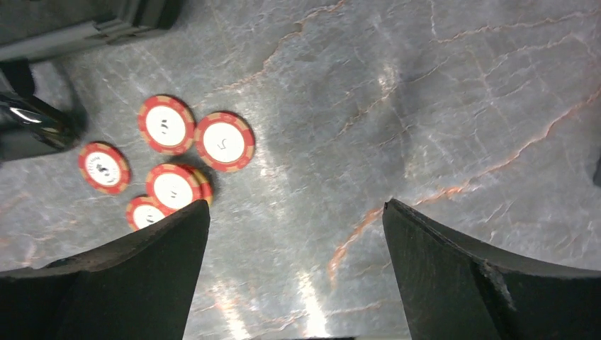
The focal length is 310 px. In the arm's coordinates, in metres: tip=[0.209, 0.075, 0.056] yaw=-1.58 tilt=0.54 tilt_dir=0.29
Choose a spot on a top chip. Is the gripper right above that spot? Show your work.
Top chip: at (166, 120)
Going straight down, the gripper lands at: (310, 169)
Offset right in the image ≈ -0.093 m
Offset up in the image ≈ 0.029 m
Image right, in the arm's axes = (cos(yaw), sin(yaw)) = (cos(-1.58), sin(-1.58)) = (-0.009, -1.000)
Image up, in the arm's axes = (-sin(yaw), cos(yaw)) = (1.000, -0.009)
Move = offset right × image right + offset up × image up = -0.093 × (-0.009, -1.000) + 0.029 × (1.000, -0.009) = (0.030, 0.093) m
New position = tip + move = (0.209, 0.075) + (0.030, 0.093) = (0.239, 0.168) m
Length of the move = √(0.030² + 0.093²) = 0.098 m
Lined up (within 0.02 m)? 0.098 ≥ 0.02, so no
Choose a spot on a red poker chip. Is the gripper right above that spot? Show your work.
Red poker chip: at (103, 164)
Going straight down, the gripper lands at: (310, 169)
Offset right in the image ≈ -0.149 m
Offset up in the image ≈ -0.004 m
Image right, in the arm's axes = (cos(yaw), sin(yaw)) = (cos(-1.58), sin(-1.58)) = (-0.009, -1.000)
Image up, in the arm's axes = (-sin(yaw), cos(yaw)) = (1.000, -0.009)
Move = offset right × image right + offset up × image up = -0.149 × (-0.009, -1.000) + (-0.004) × (1.000, -0.009) = (-0.003, 0.149) m
New position = tip + move = (0.209, 0.075) + (-0.003, 0.149) = (0.206, 0.224) m
Length of the move = √((-0.003)² + 0.149²) = 0.149 m
Lined up (within 0.02 m)? 0.149 ≥ 0.02, so no
